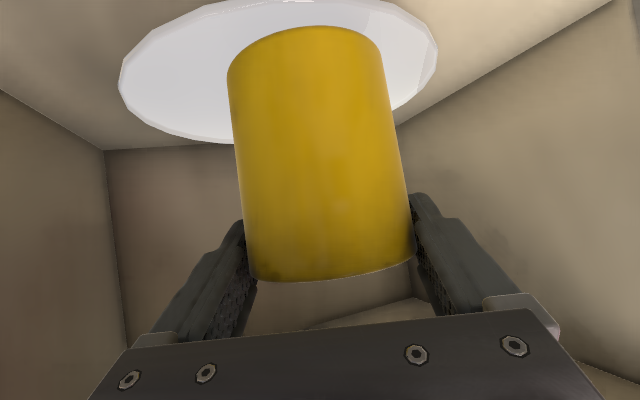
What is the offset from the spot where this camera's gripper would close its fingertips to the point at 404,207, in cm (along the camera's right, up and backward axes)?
(2.9, 1.3, 3.6)

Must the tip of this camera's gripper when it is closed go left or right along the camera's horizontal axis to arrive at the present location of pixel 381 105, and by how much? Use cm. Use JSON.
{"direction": "right", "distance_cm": 1.9}

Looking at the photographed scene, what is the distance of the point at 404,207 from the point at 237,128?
0.253 feet

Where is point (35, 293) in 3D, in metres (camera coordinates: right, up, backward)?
(-0.159, -0.052, -0.159)

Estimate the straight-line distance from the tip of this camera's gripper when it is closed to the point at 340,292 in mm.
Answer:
212

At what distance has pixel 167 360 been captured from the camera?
64mm

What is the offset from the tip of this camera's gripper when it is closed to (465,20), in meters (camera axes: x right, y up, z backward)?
(0.073, 0.113, -0.001)

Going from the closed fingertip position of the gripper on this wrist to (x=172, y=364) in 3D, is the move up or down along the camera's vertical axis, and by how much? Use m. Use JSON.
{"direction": "down", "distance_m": 0.021}

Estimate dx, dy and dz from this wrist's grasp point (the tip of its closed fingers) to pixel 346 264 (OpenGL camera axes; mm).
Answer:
(3, -7, 53)

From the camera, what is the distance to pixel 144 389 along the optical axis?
0.193 feet

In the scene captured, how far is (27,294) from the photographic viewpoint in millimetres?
153

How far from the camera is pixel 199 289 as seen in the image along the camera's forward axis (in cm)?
10.2

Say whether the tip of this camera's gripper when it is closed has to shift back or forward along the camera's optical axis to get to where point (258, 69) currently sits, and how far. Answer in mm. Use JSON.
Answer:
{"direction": "back", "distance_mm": 44}

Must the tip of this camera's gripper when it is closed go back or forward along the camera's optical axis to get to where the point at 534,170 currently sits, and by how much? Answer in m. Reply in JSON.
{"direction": "forward", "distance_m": 0.055}

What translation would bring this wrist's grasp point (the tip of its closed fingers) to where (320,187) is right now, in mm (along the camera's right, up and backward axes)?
(-6, 20, 52)

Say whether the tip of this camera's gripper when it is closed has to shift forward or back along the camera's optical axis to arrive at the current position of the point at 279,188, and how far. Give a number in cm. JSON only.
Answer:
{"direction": "back", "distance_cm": 4.8}

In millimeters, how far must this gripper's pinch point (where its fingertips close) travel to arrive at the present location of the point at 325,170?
58

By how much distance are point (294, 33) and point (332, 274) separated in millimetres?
89

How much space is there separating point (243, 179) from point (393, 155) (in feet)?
0.21

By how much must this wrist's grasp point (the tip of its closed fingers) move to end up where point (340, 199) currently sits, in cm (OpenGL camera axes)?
(0.1, 1.6, 5.2)
